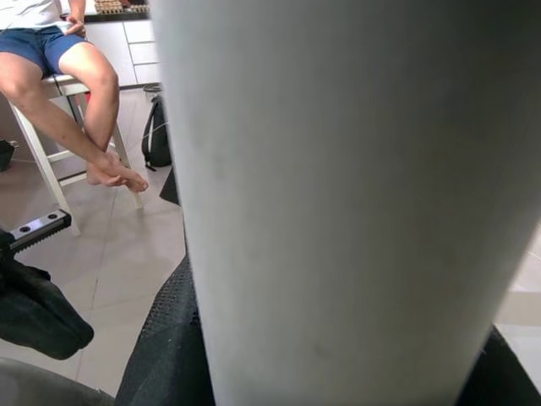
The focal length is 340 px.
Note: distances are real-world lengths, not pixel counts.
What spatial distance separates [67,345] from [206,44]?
0.219 meters

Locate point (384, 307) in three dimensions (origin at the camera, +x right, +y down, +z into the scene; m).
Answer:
(0.017, 0.016, 0.051)

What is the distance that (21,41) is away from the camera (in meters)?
1.083

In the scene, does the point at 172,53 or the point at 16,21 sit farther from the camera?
the point at 16,21

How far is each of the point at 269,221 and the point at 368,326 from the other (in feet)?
0.075

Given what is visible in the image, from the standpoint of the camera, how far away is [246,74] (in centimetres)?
4.1

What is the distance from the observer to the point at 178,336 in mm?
63

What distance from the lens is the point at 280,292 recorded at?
2.05 inches

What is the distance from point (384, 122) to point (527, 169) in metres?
0.020

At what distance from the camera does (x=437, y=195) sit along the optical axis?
4.3cm

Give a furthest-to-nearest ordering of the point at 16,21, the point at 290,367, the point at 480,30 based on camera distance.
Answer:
1. the point at 16,21
2. the point at 290,367
3. the point at 480,30

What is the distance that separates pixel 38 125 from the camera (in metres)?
1.107

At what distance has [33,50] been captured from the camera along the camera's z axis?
3.624 ft

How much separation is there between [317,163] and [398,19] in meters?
0.018

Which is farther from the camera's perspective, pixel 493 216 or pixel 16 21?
pixel 16 21

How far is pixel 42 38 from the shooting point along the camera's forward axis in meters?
1.153

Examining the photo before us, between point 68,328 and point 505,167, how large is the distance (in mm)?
233

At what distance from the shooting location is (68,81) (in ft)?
3.914

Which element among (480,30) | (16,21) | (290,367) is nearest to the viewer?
(480,30)

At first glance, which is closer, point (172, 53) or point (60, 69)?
point (172, 53)

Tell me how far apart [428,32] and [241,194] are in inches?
1.15

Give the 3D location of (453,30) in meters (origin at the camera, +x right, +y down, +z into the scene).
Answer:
(0.019, -0.018, 0.036)

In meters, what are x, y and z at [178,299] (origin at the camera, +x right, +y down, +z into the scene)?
(-0.018, 0.019, 0.067)
